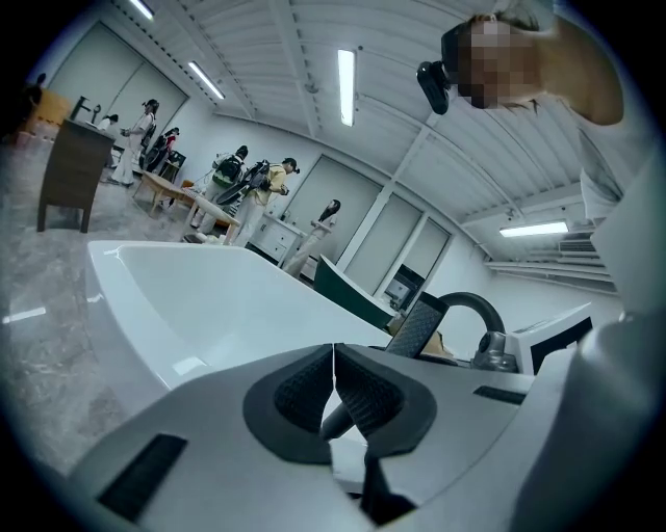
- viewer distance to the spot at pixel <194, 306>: 47.5 cm
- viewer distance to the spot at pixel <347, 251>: 310.6 cm
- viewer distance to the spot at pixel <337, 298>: 174.1 cm
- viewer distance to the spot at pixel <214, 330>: 61.2 cm
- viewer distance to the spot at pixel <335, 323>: 80.0 cm
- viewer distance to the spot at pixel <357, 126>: 218.0 cm
